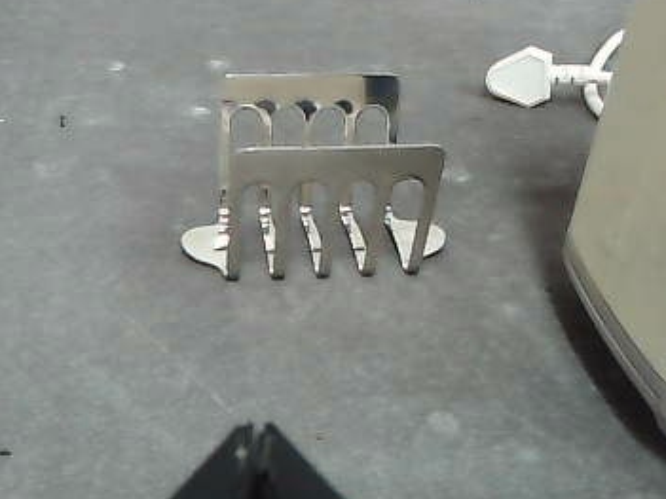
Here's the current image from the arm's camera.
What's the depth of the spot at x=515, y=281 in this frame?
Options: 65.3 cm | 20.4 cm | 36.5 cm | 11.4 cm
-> 36.5 cm
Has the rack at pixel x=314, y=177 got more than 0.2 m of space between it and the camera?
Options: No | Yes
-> Yes
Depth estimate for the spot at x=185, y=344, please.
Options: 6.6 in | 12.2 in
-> 12.2 in
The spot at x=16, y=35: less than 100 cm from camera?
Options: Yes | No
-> Yes
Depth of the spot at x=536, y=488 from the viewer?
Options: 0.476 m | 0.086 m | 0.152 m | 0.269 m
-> 0.269 m
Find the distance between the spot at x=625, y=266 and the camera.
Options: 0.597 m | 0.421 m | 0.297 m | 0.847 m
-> 0.297 m
